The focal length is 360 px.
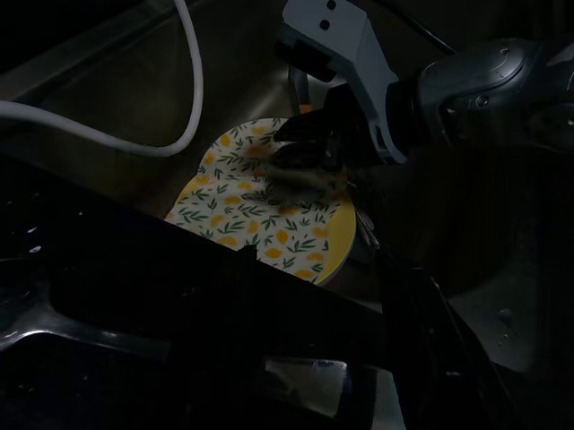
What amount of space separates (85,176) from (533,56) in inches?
12.90

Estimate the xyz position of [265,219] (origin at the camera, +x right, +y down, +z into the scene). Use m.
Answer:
(-0.025, 0.001, 0.377)

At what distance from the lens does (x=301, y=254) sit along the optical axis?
35.2 cm

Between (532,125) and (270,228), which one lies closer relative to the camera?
(532,125)

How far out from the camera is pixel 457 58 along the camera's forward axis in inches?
8.19

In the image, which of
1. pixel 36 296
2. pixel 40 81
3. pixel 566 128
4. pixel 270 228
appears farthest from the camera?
pixel 270 228

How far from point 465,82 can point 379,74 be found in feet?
0.167

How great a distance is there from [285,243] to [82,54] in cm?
25.0

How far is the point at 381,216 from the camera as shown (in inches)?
15.92

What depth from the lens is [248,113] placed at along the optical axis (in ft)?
1.614

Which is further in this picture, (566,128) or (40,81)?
(40,81)

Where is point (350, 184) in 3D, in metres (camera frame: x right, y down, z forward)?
(0.071, -0.040, 0.415)

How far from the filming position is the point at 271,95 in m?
0.530

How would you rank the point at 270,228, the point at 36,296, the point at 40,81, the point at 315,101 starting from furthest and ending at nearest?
the point at 315,101 → the point at 270,228 → the point at 40,81 → the point at 36,296

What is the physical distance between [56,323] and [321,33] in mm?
186

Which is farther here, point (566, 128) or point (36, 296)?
point (566, 128)

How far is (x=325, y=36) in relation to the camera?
0.639 ft

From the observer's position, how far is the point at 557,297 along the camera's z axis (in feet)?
0.524

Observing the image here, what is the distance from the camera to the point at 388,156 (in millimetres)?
239

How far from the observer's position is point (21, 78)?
266 mm

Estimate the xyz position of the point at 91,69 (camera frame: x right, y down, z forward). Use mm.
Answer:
(-175, -133, 308)

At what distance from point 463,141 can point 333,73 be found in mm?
92

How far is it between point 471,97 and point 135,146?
254mm
